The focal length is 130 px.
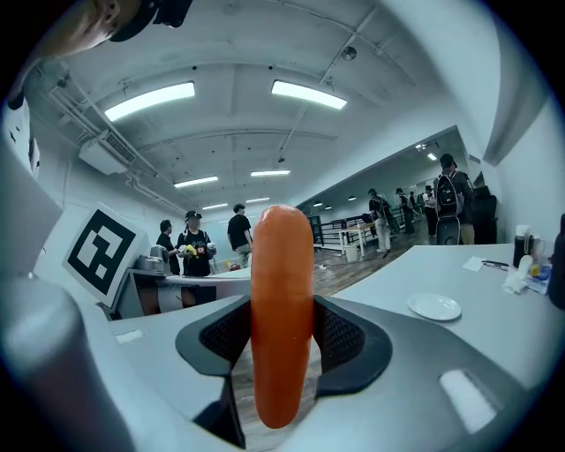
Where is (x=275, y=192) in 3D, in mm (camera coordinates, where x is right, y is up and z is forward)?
(-294, 1547, 5808)

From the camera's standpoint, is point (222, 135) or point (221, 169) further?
point (221, 169)

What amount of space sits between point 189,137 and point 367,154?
379.9cm

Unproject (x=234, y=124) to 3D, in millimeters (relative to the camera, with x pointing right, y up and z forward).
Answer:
(-967, 2071, 2216)

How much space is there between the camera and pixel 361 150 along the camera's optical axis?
2.562m

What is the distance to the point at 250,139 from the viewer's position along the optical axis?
2.902m

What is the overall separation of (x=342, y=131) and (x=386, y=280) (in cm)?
377.6

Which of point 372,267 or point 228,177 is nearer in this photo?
point 372,267

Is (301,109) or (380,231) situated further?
(380,231)

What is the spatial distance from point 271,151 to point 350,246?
333.3cm

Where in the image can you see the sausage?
(282,309)

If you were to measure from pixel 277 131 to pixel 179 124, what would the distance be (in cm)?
200.1

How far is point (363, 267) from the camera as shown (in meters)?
2.295

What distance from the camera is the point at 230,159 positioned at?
351.0 centimetres

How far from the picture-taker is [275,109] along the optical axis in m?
2.074

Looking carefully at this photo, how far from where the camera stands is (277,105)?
1.981 meters

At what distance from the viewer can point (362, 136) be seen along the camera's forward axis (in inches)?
95.58

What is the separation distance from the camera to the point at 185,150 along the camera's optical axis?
2537 mm
